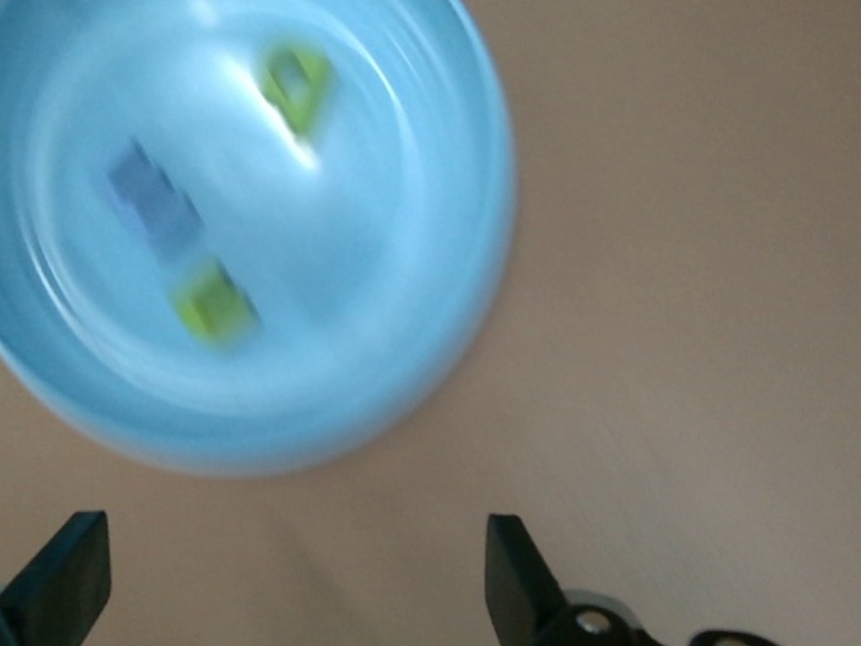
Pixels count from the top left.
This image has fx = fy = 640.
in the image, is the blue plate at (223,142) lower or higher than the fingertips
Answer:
Higher.
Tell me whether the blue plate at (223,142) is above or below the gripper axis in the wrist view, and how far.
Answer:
Up by 116 mm.
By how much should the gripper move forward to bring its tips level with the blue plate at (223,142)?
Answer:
83 mm.
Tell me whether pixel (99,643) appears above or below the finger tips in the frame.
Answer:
Below.
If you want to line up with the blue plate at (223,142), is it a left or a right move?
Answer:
Left.
